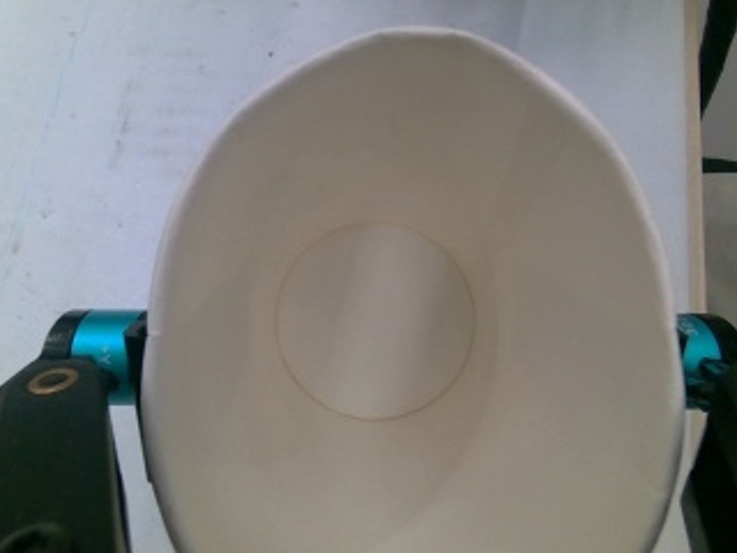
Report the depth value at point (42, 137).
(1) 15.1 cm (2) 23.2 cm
2
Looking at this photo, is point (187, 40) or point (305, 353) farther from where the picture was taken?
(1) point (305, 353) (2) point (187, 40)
2
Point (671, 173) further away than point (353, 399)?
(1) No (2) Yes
2
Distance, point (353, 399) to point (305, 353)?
1.6 cm
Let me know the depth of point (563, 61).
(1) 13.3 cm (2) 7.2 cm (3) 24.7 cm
3
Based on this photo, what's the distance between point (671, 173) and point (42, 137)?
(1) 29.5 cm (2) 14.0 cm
1
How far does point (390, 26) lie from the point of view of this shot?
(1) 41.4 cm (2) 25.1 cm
2
